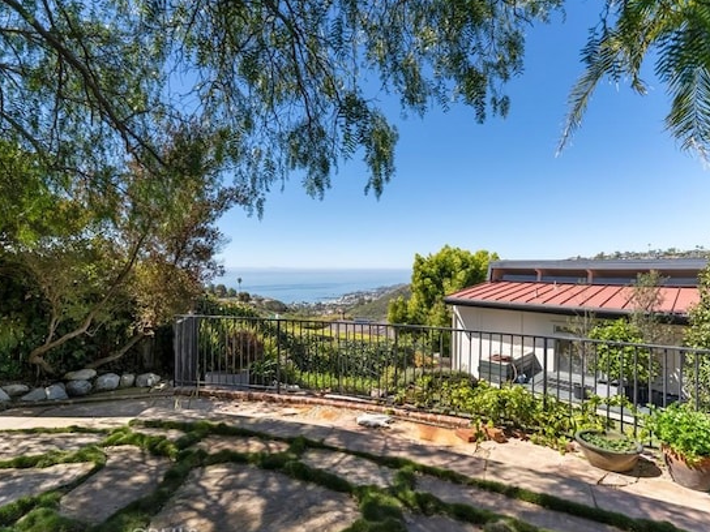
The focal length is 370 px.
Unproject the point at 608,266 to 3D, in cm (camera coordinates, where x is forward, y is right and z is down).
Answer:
(886, 579, 2)

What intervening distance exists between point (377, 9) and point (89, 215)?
111 inches

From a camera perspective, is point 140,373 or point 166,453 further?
point 140,373

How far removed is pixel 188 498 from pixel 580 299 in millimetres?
8228

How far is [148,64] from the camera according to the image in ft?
7.85

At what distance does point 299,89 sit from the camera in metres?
2.42

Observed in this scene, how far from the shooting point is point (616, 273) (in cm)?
874

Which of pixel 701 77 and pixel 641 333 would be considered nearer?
pixel 701 77

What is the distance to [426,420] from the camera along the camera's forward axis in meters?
4.28

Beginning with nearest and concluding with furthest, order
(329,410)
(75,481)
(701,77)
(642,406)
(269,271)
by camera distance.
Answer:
(701,77) < (75,481) < (329,410) < (642,406) < (269,271)

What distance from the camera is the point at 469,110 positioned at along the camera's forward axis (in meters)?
2.08

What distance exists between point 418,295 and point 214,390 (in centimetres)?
1134

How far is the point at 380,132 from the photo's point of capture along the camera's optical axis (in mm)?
2231

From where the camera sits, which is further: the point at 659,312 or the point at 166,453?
the point at 659,312

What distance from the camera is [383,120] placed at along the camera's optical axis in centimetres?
223

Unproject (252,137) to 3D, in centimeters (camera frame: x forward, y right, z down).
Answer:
(238, -67, -83)

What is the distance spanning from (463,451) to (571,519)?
1.35 metres

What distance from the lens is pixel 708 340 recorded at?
425 centimetres

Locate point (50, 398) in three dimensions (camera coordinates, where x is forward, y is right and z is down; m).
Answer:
(5.04, -4.32, 1.88)

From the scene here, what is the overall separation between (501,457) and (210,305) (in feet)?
21.4

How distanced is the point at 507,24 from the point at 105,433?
4235 millimetres

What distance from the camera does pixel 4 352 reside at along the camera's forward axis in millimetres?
5316

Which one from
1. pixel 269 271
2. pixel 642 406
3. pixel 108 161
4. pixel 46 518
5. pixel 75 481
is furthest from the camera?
pixel 269 271
